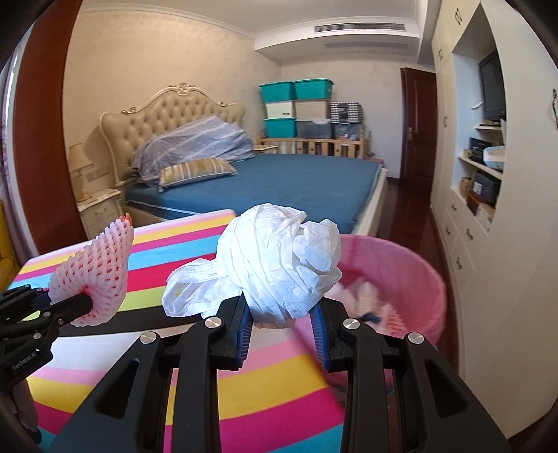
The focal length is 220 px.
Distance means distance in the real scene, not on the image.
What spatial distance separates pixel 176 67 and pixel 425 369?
116.84 inches

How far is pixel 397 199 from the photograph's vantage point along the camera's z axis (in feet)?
8.97

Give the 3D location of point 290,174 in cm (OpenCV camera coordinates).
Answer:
(6.3, -39.1, 145.4)

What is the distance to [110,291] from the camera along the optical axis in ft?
0.39

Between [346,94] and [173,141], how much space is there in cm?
322.5

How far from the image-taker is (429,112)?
2.51 m

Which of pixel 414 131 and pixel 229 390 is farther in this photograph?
pixel 414 131

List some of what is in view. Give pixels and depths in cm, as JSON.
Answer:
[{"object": "pink-lined trash bin", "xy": [412, 278], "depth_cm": 30.5}, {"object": "crumpled white plastic bag", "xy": [279, 264], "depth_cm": 9.3}]

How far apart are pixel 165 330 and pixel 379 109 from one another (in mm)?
4148

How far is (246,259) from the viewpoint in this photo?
10.0cm

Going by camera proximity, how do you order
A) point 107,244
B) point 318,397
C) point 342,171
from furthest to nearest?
1. point 342,171
2. point 318,397
3. point 107,244

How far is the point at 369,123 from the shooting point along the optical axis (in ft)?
10.91

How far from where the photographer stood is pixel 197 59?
2.00 m

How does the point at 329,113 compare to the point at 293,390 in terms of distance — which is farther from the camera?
the point at 329,113

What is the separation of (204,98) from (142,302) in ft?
9.01

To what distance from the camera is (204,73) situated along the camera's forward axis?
2173 mm

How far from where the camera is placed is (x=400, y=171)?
3.40 m

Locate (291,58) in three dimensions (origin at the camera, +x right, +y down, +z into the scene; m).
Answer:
(0.199, -3.473, 3.314)
